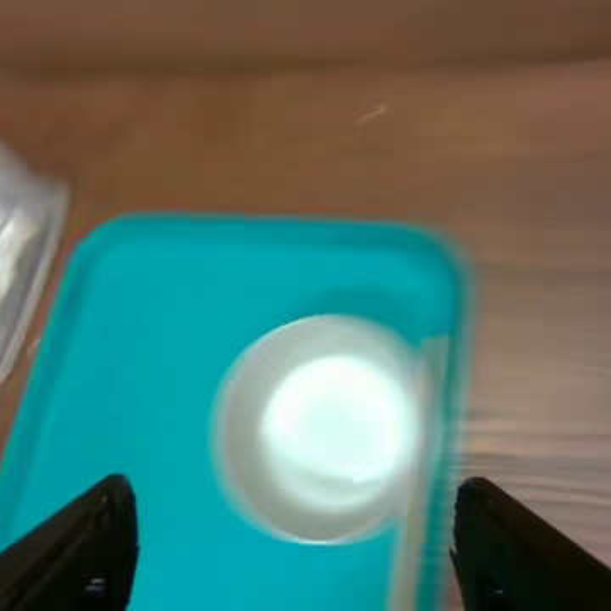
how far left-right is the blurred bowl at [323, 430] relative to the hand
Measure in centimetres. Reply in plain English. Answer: The left/right displacement of the blurred bowl at [323, 430] relative to the tool tip is 1.6 cm to the right.
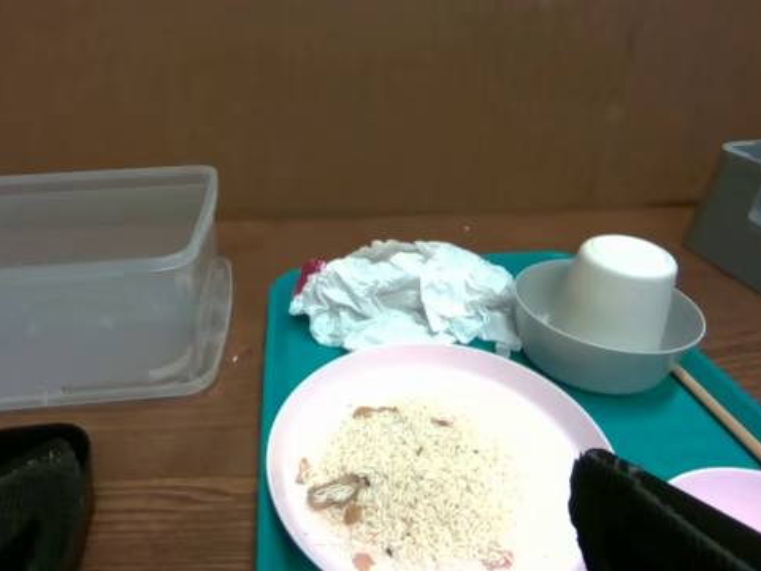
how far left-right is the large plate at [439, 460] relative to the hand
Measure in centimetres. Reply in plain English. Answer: The left/right displacement of the large plate at [439, 460] relative to the tool tip is 6.3 cm to the right.
